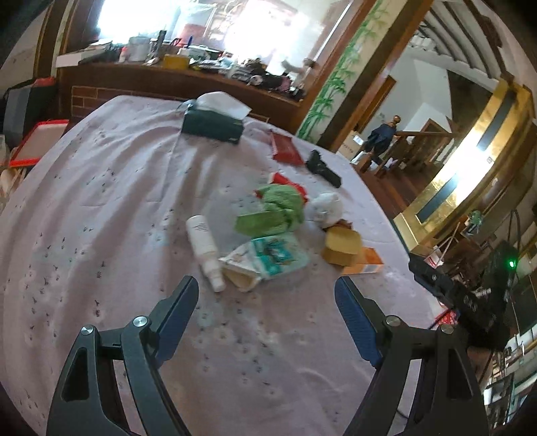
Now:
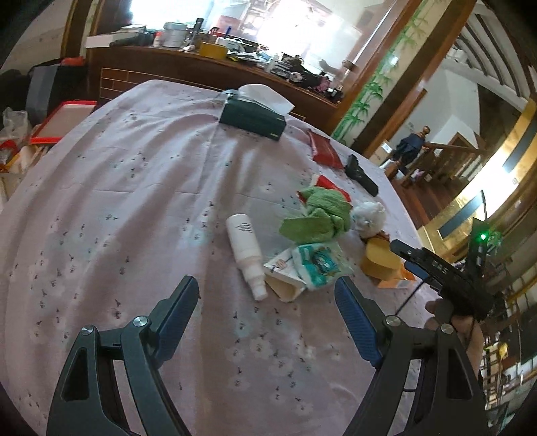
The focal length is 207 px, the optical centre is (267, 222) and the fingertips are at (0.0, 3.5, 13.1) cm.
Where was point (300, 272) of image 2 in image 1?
[256, 263]
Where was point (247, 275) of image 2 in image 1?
[204, 269]
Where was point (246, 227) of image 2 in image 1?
[203, 227]
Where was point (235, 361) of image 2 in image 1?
[201, 348]
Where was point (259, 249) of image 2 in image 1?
[214, 245]
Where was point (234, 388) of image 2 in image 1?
[203, 374]
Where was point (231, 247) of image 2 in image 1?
[191, 246]
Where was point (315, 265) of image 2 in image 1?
[269, 256]
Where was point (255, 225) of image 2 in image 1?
[213, 225]
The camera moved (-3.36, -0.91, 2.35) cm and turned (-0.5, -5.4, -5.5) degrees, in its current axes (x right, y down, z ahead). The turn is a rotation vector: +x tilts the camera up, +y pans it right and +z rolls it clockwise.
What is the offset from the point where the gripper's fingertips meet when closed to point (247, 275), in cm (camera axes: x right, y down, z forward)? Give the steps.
Same point in image 1: (204, 269)
Lens distortion: too large to triangulate
Estimated depth: about 21.3 cm
Right of the camera: about -2.1 cm
Down from the camera: about 5.6 cm
Offset = (right, down, depth) - fingertips = (-2.1, 5.6, 21.3) - (0.0, 3.5, 13.1) = (-2.1, 2.1, 8.2) cm
Between the fingers? no
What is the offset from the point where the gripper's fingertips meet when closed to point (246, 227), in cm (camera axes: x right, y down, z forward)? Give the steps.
Same point in image 1: (203, 227)
Lens distortion: too large to triangulate
Estimated depth: about 23.8 cm
Right of the camera = (x - centre x) * depth / focal length = (246 - 267) * 23.8 / 207 = -2.4 cm
Down from the camera = (y - centre y) * depth / focal length = (227 - 222) * 23.8 / 207 = 0.6 cm
Offset = (right, down, depth) - fingertips = (-2.4, 0.6, 23.8) - (0.0, 3.5, 13.1) = (-2.4, -2.9, 10.7) cm
Between the fingers? no
